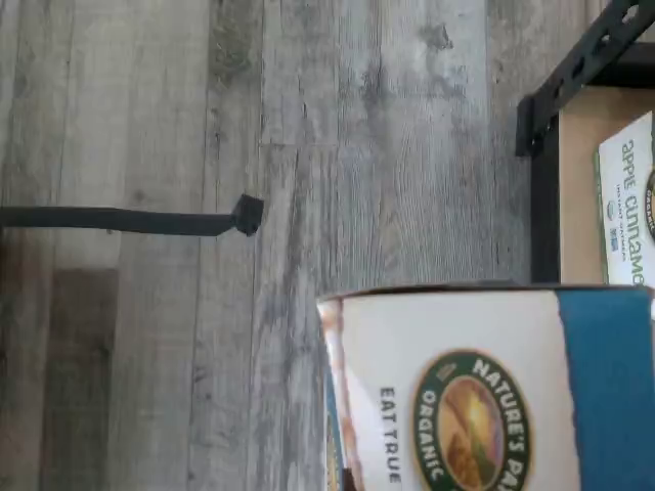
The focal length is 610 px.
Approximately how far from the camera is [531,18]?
0.555m

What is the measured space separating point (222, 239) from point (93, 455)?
0.659 feet

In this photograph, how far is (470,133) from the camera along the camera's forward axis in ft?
1.768

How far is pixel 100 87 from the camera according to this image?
1.791 feet

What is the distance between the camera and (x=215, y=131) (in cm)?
54.0

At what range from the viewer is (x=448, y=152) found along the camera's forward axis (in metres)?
0.536

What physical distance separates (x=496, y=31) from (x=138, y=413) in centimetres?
44.9

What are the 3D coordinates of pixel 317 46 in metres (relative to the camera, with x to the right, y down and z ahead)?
(-0.016, -0.187, 0.551)

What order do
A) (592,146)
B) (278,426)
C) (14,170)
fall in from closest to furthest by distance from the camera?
1. (592,146)
2. (278,426)
3. (14,170)

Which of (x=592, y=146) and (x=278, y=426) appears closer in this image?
(x=592, y=146)

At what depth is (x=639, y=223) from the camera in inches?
15.21

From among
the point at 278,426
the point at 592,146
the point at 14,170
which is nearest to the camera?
the point at 592,146

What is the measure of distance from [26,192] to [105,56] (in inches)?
5.43

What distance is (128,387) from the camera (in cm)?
50.6

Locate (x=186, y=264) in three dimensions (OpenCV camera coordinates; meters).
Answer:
(-0.126, 0.007, 0.521)

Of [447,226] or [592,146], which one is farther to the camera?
[447,226]

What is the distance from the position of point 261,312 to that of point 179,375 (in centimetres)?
8.4

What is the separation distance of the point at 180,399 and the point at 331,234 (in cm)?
18.3

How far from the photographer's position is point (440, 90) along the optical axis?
21.44 inches

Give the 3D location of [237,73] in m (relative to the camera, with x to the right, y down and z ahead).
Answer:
(-0.087, -0.162, 0.547)

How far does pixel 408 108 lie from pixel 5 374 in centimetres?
40.5

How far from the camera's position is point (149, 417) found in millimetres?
502

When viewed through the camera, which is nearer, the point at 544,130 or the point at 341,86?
the point at 544,130
